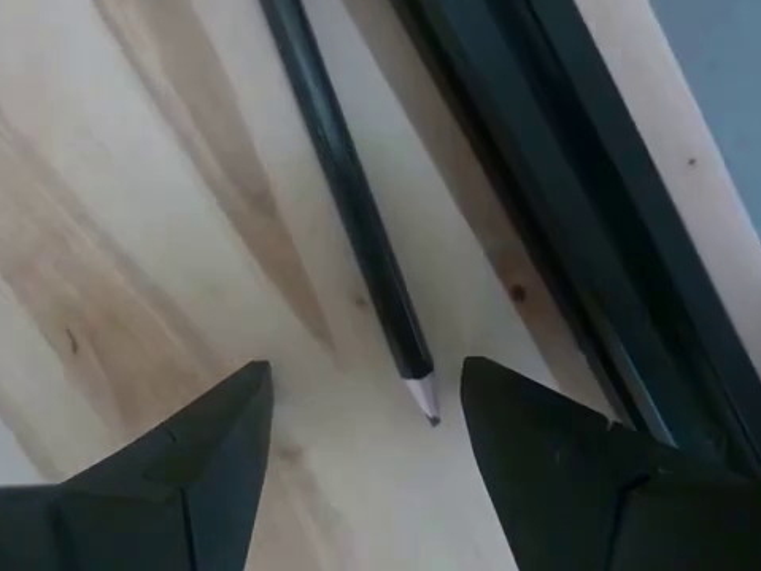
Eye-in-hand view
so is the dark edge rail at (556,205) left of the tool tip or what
no
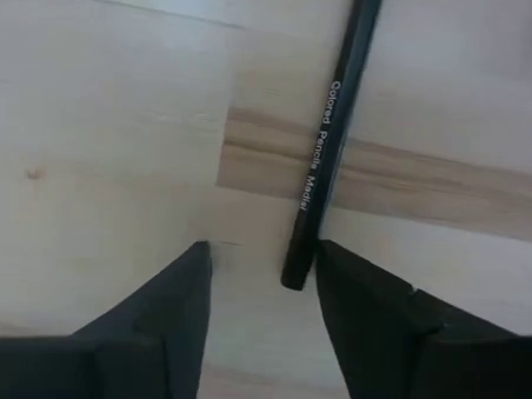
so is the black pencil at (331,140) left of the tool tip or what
no
